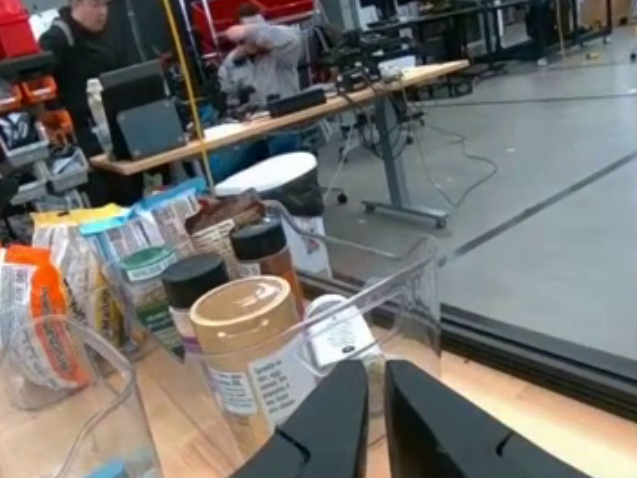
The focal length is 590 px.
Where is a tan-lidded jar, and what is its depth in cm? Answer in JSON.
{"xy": [245, 317], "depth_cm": 31.2}
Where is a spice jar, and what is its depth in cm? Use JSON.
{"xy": [144, 266], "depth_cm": 44.7}
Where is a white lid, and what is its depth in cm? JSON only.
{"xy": [273, 171], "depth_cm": 241.6}
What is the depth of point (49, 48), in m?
2.25
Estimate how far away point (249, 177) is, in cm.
241.6
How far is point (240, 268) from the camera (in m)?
0.48
